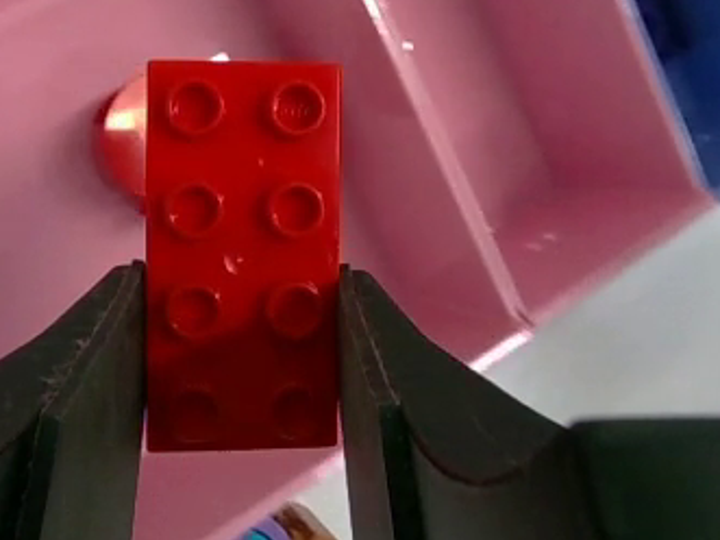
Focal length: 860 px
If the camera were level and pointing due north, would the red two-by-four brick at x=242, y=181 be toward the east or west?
west
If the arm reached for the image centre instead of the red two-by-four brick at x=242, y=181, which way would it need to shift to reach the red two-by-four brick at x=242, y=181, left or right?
left
